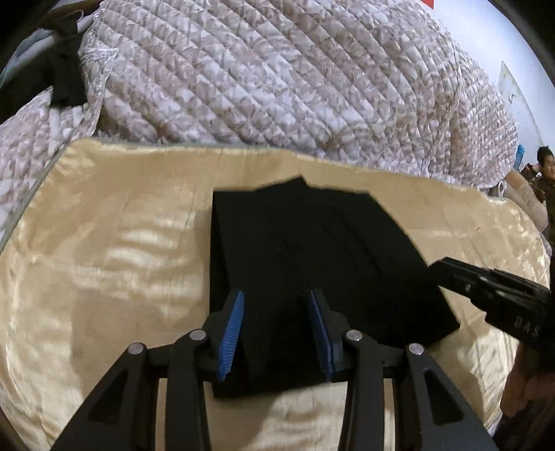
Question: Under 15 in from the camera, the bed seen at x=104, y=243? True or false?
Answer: True

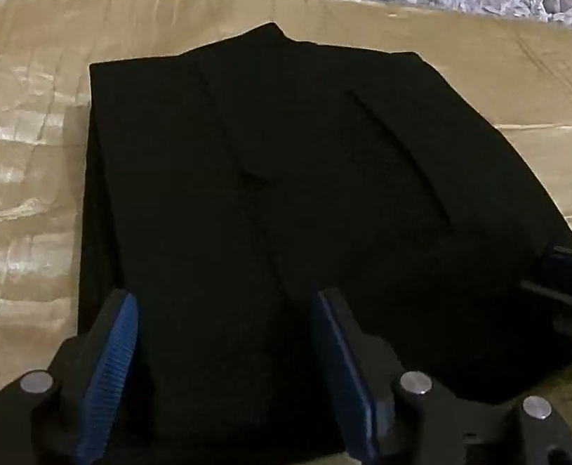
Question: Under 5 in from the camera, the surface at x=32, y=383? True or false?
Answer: True

